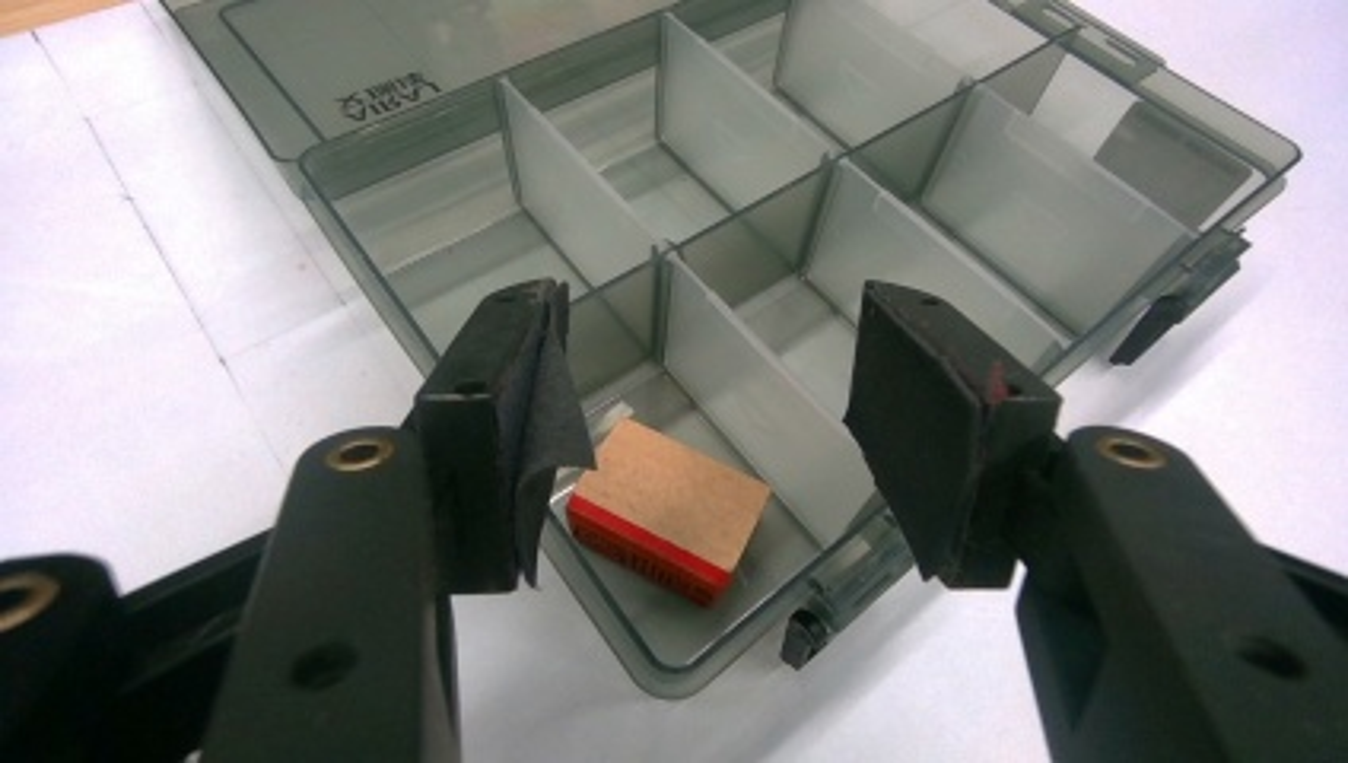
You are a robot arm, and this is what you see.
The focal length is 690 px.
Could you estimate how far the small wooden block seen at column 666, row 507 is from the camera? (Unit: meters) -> Around 0.136 m.
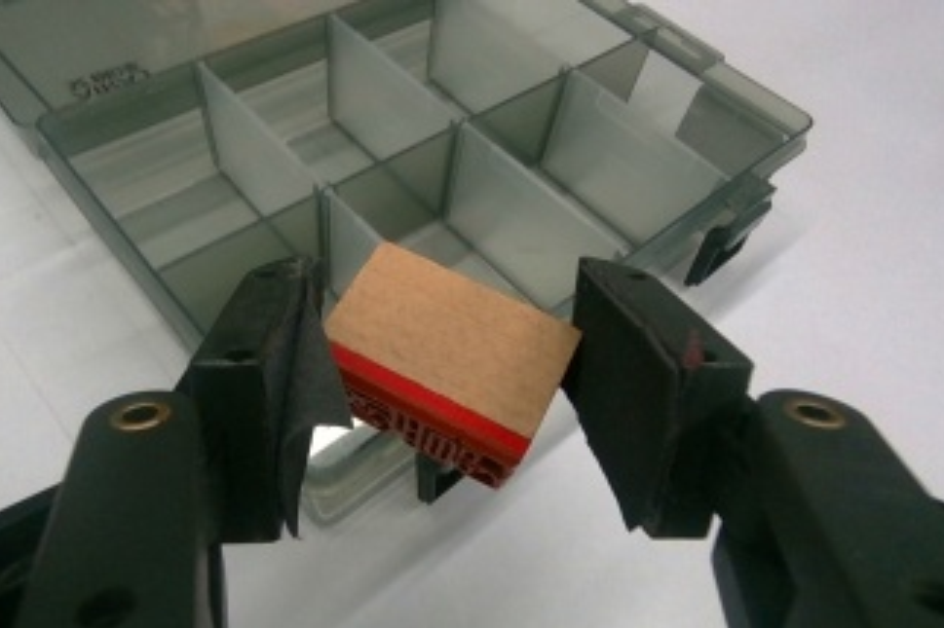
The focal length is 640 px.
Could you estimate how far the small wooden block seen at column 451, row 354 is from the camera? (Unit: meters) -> Around 0.100 m.
